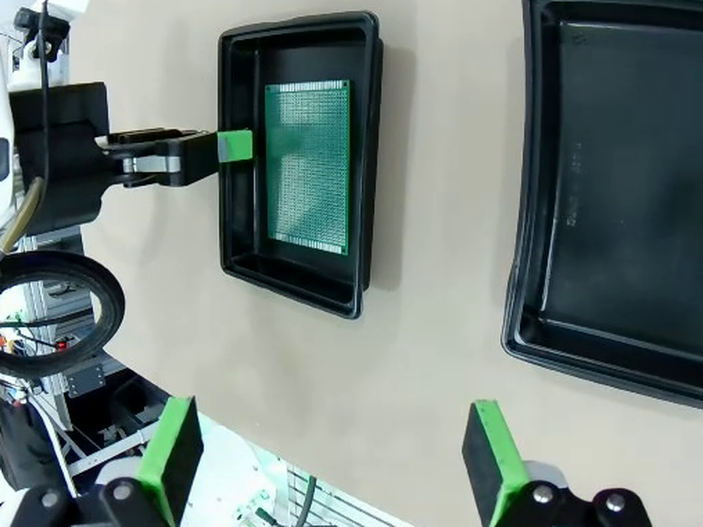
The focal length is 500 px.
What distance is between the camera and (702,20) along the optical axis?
0.169 meters

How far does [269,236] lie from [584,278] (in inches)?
9.42

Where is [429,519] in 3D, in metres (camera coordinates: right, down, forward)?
(0.064, 0.203, 0.357)

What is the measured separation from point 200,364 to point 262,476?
0.291 meters

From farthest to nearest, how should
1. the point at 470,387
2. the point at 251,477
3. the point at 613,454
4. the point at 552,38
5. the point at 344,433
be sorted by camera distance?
the point at 251,477
the point at 344,433
the point at 470,387
the point at 613,454
the point at 552,38

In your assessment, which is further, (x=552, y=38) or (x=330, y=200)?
(x=330, y=200)

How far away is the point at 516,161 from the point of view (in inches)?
10.30

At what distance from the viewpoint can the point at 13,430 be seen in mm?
1366

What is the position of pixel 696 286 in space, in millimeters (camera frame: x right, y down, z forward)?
(178, 11, 212)

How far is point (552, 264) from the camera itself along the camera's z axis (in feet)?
0.846

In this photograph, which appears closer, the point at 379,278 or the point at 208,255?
the point at 379,278

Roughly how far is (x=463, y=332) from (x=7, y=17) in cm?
341.1

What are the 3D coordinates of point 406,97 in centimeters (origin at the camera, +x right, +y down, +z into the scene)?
(3.5, -10.1, 29.2)

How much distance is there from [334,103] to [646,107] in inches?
7.78

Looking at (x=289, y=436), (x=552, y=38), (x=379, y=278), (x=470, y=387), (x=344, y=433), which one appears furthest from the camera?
(x=289, y=436)

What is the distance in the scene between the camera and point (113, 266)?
0.584 meters

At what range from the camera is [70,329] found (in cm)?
163.1

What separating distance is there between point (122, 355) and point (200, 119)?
0.380 m

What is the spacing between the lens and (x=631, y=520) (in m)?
0.080

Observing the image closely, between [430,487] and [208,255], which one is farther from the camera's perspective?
[208,255]

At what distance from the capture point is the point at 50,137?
23.5 cm

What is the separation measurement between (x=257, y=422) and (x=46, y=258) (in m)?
0.270

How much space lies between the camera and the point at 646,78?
205 mm
